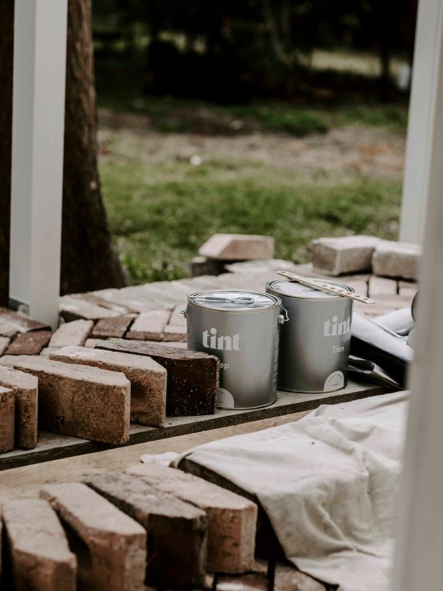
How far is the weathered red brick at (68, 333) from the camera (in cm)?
399.0
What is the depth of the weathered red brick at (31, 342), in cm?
384.6
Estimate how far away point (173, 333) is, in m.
4.00
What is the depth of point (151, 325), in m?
4.11
